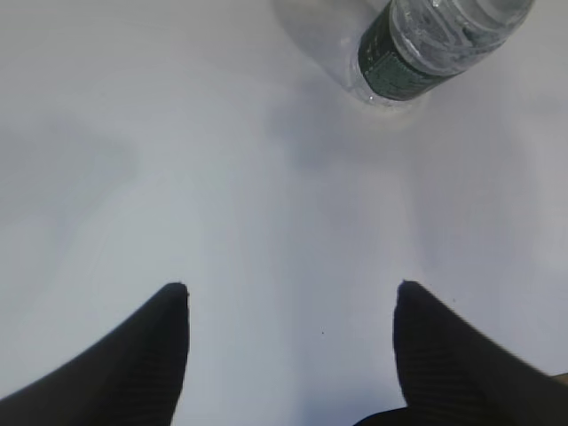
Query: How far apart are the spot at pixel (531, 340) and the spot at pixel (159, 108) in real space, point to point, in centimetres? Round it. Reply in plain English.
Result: As the crow flies, the spot at pixel (531, 340) to the spot at pixel (159, 108) is 31 centimetres.
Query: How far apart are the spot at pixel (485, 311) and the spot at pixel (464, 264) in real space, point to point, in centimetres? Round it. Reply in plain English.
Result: As the crow flies, the spot at pixel (485, 311) to the spot at pixel (464, 264) is 4 centimetres.
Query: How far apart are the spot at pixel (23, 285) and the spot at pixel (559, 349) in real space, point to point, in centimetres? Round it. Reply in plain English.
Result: As the crow flies, the spot at pixel (23, 285) to the spot at pixel (559, 349) is 38 centimetres.
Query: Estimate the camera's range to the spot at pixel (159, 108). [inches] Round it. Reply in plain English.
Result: The spot at pixel (159, 108) lies at roughly 11 inches from the camera.
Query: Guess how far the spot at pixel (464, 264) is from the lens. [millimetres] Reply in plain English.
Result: The distance from the camera to the spot at pixel (464, 264) is 318 millimetres.
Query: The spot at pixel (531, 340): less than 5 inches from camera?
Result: No
